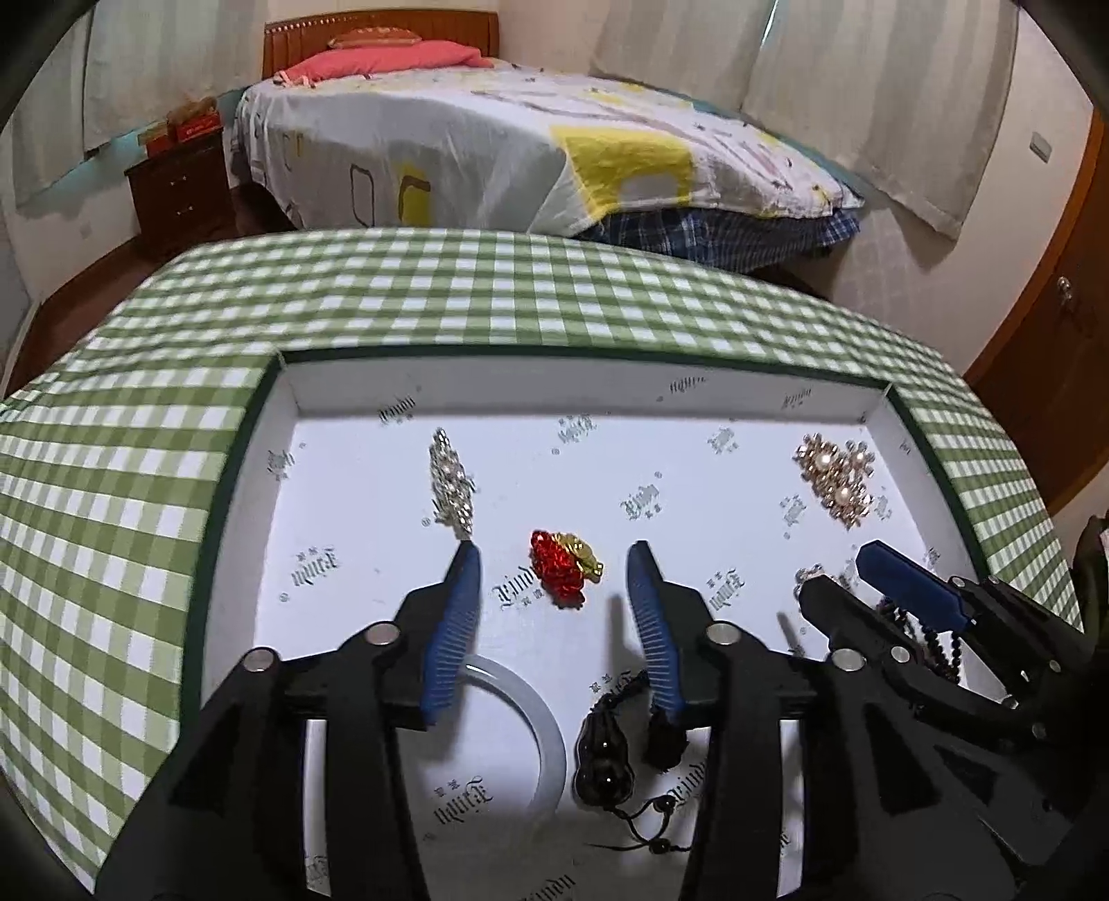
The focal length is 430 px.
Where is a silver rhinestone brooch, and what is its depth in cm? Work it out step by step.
Location: (452, 494)
Edges: (430, 485), (472, 482)
Size in the image = √((472 − 430)² + (485 − 482)²) = 42 px
Real size ≈ 1.6 cm
Distance from the camera = focal length × real size ÷ size in the image = 430 × 1.6 ÷ 42 = 16.4 cm
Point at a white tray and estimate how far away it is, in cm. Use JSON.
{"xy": [347, 416], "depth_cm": 16.8}
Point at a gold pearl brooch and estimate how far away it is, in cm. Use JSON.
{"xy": [837, 480], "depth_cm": 18.0}
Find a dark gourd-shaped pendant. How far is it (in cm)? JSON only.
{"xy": [601, 759], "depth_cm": 9.5}
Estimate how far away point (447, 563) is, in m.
0.139
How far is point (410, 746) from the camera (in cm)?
9.8
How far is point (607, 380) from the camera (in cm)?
17.9
